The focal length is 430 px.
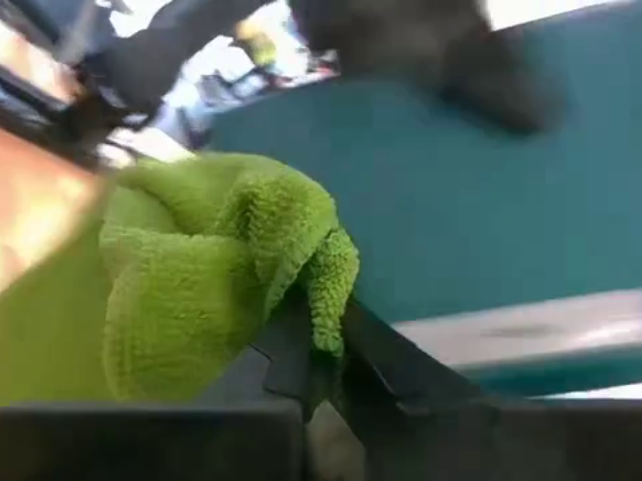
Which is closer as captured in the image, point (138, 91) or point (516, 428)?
point (516, 428)

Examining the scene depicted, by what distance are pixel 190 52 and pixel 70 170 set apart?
0.635ft

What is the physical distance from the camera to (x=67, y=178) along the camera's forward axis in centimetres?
46.5

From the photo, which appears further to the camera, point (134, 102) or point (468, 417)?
point (134, 102)

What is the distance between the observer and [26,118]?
42.3 centimetres

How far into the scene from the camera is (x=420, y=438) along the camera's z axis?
0.050m

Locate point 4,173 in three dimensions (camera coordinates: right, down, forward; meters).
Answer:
(-0.299, -0.064, 0.386)

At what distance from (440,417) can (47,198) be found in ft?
1.575

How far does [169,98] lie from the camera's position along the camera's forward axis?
1.488ft

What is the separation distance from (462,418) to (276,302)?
0.056 metres

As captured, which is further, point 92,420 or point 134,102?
point 134,102

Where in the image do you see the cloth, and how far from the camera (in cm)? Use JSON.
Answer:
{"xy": [308, 286], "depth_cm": 9.7}

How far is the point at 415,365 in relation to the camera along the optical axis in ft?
0.228

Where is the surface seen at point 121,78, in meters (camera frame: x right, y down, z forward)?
(-0.206, -0.167, 0.431)

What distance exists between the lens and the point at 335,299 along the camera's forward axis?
0.092 metres

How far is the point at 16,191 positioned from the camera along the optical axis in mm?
389

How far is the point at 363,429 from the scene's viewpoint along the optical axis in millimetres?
70
